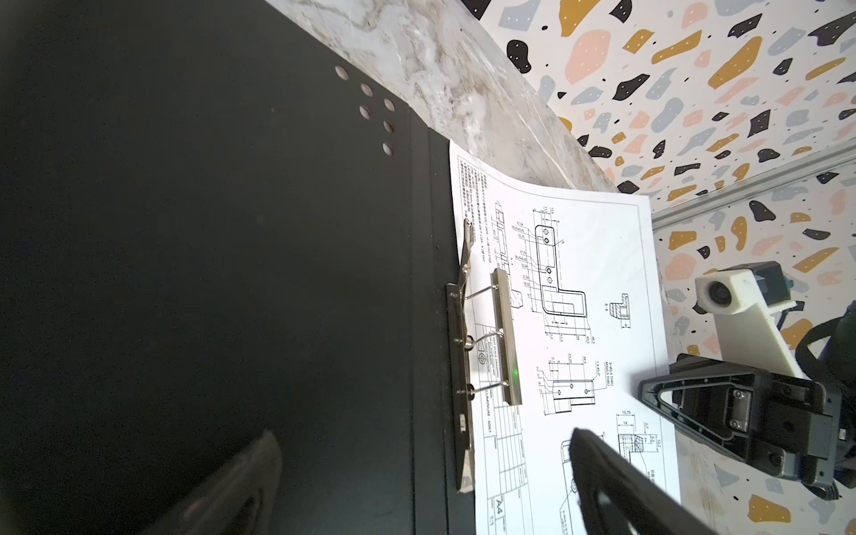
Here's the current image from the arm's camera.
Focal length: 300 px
From the tips of the fingers, how far is it to the paper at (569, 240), in m? Answer: 0.257 meters
